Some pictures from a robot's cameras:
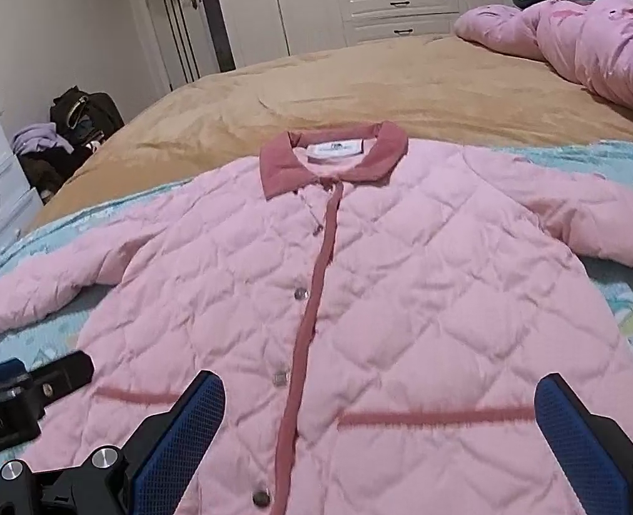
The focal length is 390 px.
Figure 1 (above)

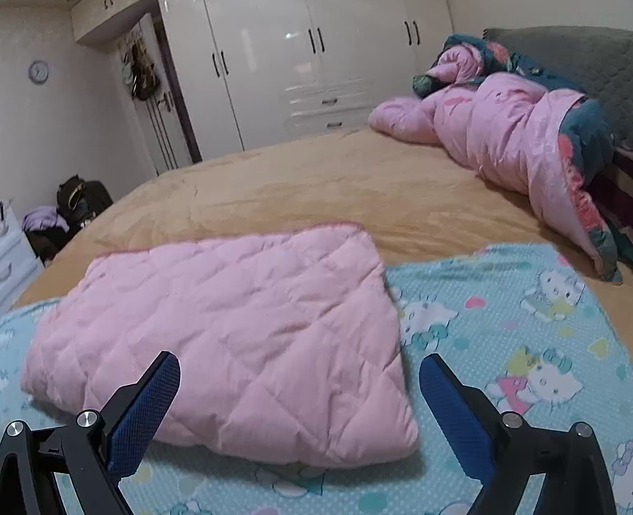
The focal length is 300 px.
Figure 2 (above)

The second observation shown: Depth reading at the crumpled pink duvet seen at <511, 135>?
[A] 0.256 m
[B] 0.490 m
B
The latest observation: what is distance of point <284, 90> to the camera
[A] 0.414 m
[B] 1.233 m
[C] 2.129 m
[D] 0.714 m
C
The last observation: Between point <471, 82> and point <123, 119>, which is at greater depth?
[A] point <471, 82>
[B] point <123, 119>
B
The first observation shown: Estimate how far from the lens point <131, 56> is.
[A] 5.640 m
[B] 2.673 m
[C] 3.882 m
B
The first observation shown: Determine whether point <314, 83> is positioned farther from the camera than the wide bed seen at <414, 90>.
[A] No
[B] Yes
B
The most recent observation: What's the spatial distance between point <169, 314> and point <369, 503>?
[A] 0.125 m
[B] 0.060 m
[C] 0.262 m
C
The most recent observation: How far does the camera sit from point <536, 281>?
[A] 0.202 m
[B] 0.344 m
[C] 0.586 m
B
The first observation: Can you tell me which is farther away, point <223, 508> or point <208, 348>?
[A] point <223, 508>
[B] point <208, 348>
B
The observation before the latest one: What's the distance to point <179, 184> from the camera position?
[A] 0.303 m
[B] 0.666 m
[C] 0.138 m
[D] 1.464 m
B
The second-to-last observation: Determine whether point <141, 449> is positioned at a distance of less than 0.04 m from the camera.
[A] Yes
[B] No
B
